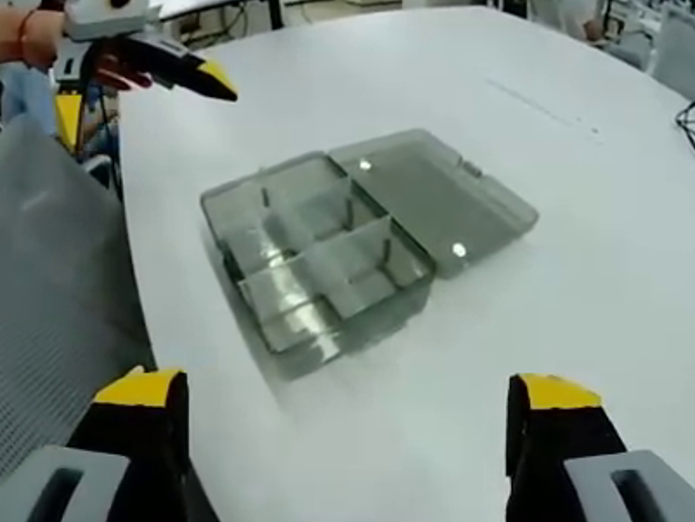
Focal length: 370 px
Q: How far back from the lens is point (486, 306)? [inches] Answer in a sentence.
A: The estimated depth of point (486, 306) from the camera is 10.2 inches.
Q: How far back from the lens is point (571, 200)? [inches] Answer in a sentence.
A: The image puts point (571, 200) at a depth of 13.1 inches.
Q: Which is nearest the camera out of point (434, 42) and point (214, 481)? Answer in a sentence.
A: Of point (434, 42) and point (214, 481), the lower depth value goes to point (214, 481).
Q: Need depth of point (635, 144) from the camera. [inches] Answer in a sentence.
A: Point (635, 144) sits 16.1 inches from the camera.
